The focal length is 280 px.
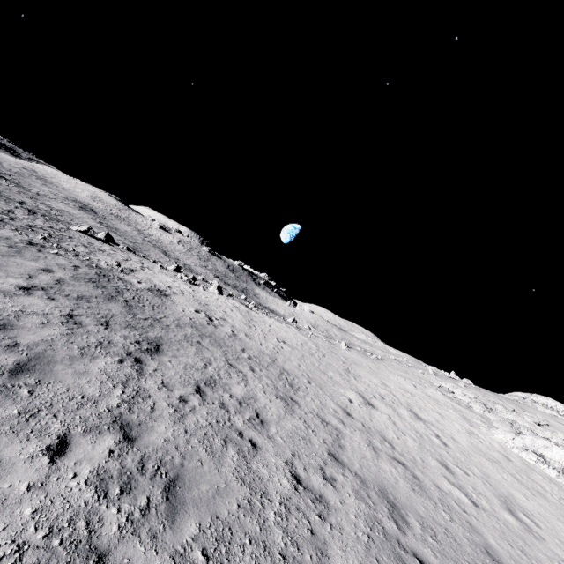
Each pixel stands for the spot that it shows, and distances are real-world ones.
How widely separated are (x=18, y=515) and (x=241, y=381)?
7381mm

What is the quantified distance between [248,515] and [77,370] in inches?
190

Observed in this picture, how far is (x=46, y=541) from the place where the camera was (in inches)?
127

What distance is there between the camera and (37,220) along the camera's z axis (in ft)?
86.4

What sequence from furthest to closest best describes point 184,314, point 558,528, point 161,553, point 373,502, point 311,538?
point 184,314 → point 558,528 → point 373,502 → point 311,538 → point 161,553

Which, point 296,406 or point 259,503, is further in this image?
point 296,406

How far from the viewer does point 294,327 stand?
29547 mm

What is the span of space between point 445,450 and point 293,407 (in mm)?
7502

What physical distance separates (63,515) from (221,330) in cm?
1267

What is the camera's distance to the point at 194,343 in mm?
12164

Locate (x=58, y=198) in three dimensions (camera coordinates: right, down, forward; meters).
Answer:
(-50.40, -18.79, 63.62)

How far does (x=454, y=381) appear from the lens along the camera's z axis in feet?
85.7

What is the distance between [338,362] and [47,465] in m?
18.2

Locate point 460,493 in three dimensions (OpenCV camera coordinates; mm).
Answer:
(5903, 7011, 9328)

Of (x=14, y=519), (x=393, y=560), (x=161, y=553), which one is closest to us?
(x=14, y=519)

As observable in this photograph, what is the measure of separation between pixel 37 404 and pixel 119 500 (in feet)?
7.87

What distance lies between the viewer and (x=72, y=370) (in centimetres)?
636

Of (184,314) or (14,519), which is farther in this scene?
(184,314)

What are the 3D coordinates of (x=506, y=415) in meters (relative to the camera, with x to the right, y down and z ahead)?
(15.01, 8.94, 18.88)

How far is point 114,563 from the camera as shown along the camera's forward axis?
3.33 meters

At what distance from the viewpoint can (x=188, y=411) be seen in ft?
23.0

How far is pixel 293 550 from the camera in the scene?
4.69m

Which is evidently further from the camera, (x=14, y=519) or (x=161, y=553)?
(x=161, y=553)
